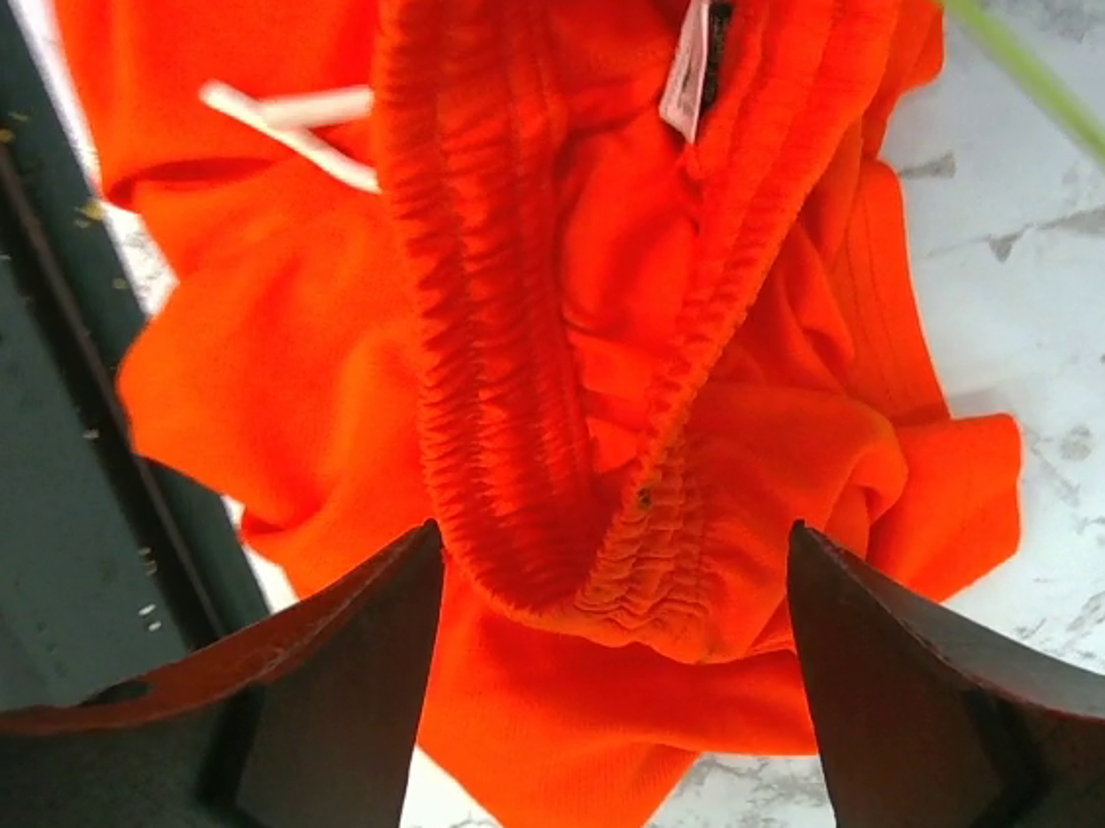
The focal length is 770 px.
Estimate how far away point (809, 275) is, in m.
0.219
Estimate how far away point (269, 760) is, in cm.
7.6
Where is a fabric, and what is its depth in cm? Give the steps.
Location: (613, 348)
Edge pixels: (134, 439), (912, 310)
Size in the image = √((912 − 134)² + (439 − 310)²) = 789 px
Physical size ≈ 23.0 cm
Distance = focal length × physical size / size in the image = 770 × 23.0 / 789 = 22.4 cm
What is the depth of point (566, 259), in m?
0.206
